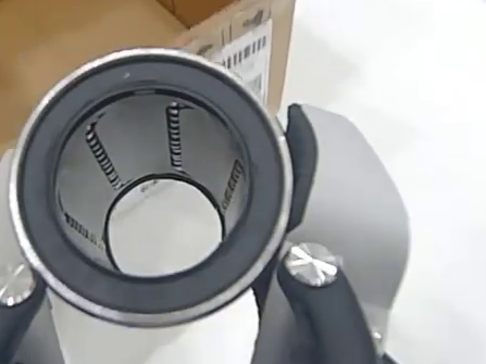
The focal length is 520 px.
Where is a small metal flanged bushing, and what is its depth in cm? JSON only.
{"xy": [129, 121], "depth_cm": 11.3}
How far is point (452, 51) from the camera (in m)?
0.487
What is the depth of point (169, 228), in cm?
42.9
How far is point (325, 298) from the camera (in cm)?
7.8
